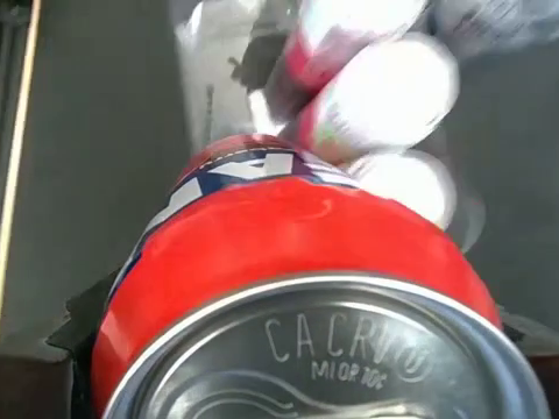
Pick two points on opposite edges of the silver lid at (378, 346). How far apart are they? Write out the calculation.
True span ≈ 5.4 cm
Edge pixels: (149, 346), (514, 346)
Apparent span = 514 − 149 = 365 px
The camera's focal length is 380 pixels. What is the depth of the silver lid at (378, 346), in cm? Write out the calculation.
Distance = focal length × true span / apparent span = 380 × 5.4 / 365 = 5.6 cm
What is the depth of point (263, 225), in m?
0.063
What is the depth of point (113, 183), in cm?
32.9
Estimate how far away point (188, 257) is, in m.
0.064
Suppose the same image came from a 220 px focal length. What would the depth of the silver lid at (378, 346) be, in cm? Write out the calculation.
Distance = focal length × true span / apparent span = 220 × 5.4 / 365 = 3.3 cm
